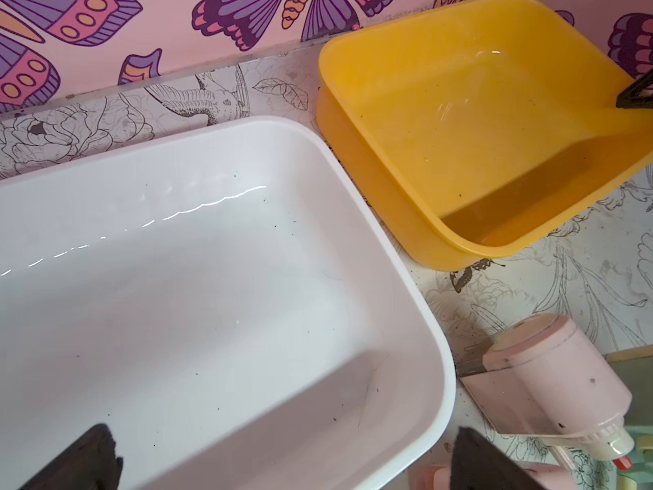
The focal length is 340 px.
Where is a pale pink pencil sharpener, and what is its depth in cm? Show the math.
Location: (551, 392)
Endpoints: (519, 435), (607, 364)
Size in pixels = sqrt((607 - 519)**2 + (435 - 364)**2) = 113 px
Real size ~ 7.2 cm
Depth = focal length * real size / size in pixels = 340 * 7.2 / 113 = 21.7 cm
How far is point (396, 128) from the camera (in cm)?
37.9
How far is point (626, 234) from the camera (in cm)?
37.9
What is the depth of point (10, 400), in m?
0.226
